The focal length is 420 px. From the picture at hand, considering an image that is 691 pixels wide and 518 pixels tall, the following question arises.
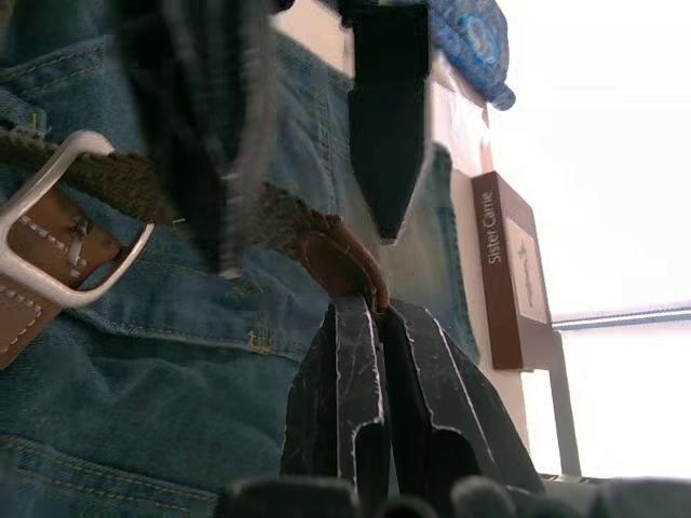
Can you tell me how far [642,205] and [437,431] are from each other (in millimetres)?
808

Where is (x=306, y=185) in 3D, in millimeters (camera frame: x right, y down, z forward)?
(-29, -53, 304)

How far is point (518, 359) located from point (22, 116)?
1.626ft

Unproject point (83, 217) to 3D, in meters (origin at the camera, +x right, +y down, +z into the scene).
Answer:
(-0.095, -0.015, 0.151)

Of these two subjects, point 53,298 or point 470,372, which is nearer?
point 470,372

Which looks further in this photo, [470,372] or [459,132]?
[459,132]

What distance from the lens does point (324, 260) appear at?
0.099 metres

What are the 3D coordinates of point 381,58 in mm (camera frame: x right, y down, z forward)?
(11, -64, 134)

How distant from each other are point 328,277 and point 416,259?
1.053 ft

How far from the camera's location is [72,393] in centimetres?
16.1

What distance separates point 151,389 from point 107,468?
0.034 m

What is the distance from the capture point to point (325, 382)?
0.215 ft

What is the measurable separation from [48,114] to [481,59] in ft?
1.971

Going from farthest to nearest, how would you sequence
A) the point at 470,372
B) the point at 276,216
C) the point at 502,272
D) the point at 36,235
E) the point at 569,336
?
the point at 569,336
the point at 502,272
the point at 36,235
the point at 276,216
the point at 470,372

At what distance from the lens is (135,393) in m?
0.182

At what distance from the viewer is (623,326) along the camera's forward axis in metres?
0.678

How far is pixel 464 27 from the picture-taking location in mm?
588

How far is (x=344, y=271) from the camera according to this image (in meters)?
0.096

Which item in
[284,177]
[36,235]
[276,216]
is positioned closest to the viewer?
[276,216]

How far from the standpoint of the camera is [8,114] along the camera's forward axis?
15.9 cm

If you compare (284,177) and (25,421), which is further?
(284,177)

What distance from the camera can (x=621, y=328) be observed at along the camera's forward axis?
679 millimetres
